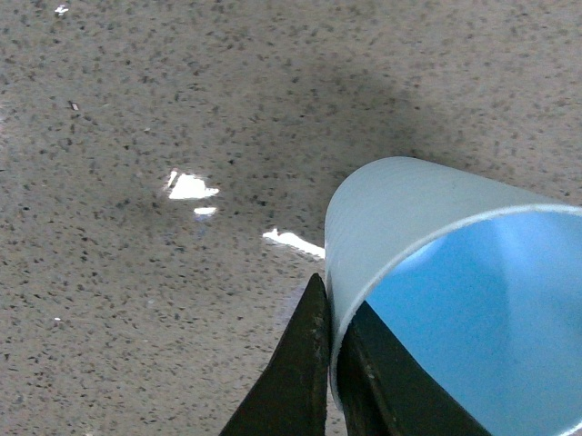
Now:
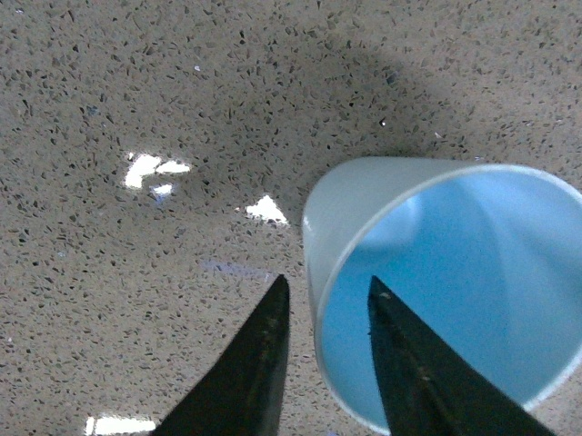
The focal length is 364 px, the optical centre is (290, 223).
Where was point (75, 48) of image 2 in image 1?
[512, 95]
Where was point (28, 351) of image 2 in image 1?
hidden
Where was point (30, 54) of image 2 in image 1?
[481, 97]
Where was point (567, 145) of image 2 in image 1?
out of view
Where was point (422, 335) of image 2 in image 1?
on the gripper
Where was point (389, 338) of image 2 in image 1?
on the gripper
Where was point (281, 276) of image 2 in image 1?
on the gripper
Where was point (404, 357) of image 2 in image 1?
on the gripper
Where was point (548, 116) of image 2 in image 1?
out of view
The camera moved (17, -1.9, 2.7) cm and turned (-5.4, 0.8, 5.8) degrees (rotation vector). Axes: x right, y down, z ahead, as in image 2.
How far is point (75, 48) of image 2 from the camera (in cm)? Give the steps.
In image 1: (512, 95)
Lens distortion: small
Without the rotation = (512, 95) rotated by (5.4, -0.8, -5.8) degrees = (498, 34)
Parallax in x = 498 - 75 = 423 px
Pixels from centre = 498 - 290 = 208 px
Depth = (focal length * move right - pixels from centre * move ahead) / parallax = (364 * 17 - 208 * 2.7) / 423 = (6188 - 561.6) / 423 = 5626.4 / 423 = 13.3 cm
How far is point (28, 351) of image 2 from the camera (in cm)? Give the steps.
In image 1: hidden, so can't triangulate
Estimated depth: about 16.5 cm
